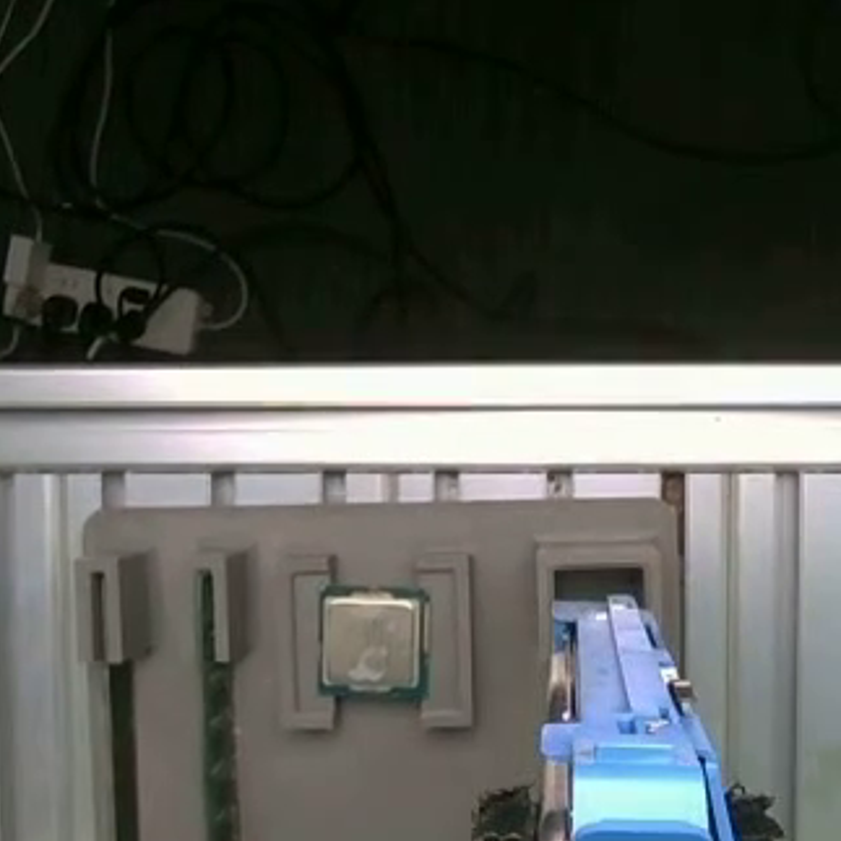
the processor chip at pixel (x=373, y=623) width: 3cm
